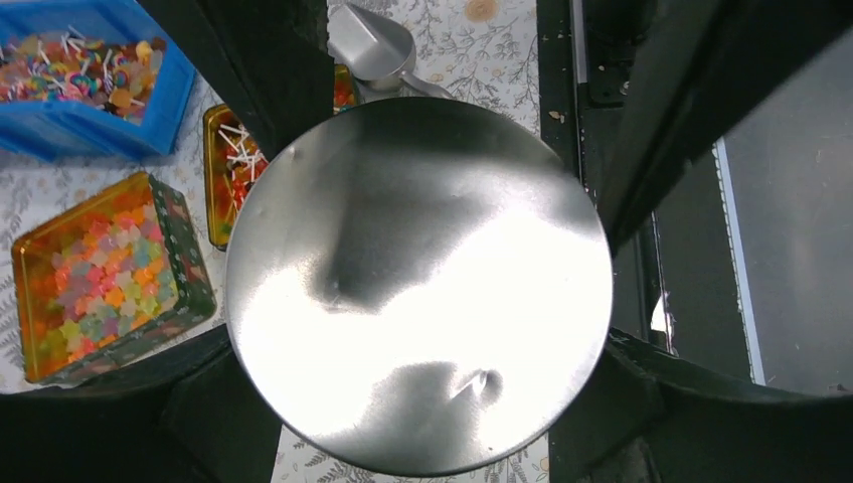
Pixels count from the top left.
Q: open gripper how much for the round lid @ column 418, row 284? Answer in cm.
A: approximately 7.8 cm
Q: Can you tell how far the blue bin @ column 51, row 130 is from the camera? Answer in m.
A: approximately 0.474 m
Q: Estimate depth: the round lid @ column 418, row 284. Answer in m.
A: approximately 0.088 m
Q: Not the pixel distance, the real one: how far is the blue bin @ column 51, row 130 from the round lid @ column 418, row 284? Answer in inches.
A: approximately 22.9 in
